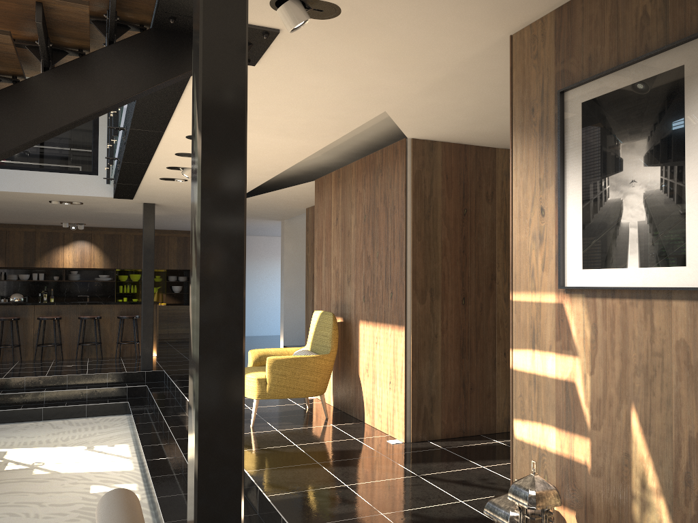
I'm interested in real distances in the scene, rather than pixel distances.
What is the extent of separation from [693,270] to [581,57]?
1109mm

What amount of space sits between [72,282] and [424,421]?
11.7 m

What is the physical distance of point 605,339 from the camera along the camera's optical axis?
2.54 meters

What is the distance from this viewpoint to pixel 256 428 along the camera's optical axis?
583cm

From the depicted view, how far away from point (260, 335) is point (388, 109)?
12470 mm

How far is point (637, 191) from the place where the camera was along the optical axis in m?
2.37

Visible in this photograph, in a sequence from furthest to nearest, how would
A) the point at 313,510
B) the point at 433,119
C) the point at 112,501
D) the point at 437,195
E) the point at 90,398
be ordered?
the point at 90,398, the point at 437,195, the point at 433,119, the point at 313,510, the point at 112,501

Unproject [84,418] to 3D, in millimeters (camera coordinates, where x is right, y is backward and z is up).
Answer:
(-3781, -8653, -2131)

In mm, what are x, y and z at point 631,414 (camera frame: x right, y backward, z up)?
(1129, -2416, -579)

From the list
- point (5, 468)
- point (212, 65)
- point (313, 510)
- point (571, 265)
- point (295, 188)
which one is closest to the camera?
point (212, 65)

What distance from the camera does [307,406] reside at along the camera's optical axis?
676 cm

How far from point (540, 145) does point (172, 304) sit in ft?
44.8

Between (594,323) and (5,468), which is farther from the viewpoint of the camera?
(5,468)

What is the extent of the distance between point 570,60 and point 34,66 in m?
2.72

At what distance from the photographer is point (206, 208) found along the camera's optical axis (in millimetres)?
2187

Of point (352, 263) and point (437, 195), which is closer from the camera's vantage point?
point (437, 195)

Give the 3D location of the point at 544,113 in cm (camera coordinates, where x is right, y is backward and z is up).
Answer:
(94, -291, 75)

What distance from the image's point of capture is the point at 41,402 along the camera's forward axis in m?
8.74

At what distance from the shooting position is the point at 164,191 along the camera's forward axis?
850cm

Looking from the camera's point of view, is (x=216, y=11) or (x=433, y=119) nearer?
(x=216, y=11)

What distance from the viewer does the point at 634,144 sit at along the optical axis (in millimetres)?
2389

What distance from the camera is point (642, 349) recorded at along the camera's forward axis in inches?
93.3

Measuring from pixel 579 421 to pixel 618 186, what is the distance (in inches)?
40.7
